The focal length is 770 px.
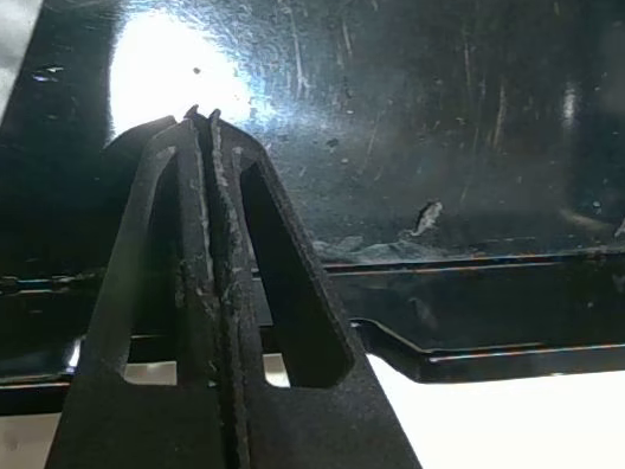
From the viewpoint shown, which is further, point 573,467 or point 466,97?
point 573,467

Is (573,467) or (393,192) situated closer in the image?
(393,192)

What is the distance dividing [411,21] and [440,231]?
0.137 feet

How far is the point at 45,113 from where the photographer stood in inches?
5.04

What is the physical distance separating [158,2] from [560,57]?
0.083 m

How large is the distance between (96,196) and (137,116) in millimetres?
16

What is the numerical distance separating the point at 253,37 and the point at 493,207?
0.062 m

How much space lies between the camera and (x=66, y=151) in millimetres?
131

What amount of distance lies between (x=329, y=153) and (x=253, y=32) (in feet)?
0.088

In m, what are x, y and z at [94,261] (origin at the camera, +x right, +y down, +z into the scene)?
(-0.040, 0.005, 0.137)

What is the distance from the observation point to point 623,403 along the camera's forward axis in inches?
7.32

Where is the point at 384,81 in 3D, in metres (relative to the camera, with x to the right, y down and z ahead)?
(0.013, -0.029, 0.149)

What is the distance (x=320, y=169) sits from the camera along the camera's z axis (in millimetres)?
148

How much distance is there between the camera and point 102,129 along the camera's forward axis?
132mm

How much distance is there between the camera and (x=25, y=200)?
5.16 inches

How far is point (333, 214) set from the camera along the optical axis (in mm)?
156

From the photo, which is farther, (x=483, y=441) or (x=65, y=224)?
(x=483, y=441)

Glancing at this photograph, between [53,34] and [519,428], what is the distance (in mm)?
124

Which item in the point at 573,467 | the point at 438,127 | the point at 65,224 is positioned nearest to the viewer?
the point at 65,224

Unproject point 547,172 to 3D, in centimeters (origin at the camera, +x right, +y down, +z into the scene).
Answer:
(4.6, -1.3, 17.0)

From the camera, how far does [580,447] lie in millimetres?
183

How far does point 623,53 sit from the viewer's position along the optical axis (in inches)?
6.70

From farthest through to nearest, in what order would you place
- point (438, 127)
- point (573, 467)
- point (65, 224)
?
point (573, 467), point (438, 127), point (65, 224)
